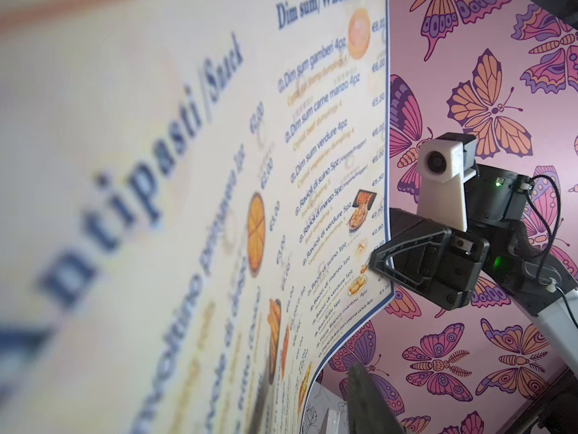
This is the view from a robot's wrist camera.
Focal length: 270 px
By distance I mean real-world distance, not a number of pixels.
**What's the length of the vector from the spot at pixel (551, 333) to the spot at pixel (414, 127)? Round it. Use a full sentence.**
The distance separating the spot at pixel (551, 333) and the spot at pixel (414, 127) is roughly 18 in.

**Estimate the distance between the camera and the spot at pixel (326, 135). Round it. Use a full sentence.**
In camera coordinates, the spot at pixel (326, 135) has a depth of 5 in.

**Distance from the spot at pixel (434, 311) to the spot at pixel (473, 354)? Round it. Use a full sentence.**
Going straight from the spot at pixel (473, 354) to the spot at pixel (434, 311) covers 6 in.

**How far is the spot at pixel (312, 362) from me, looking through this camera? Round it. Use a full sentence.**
Looking through the camera, the spot at pixel (312, 362) is about 8 in away.

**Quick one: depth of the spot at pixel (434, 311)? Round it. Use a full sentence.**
The distance from the camera to the spot at pixel (434, 311) is 26 in.

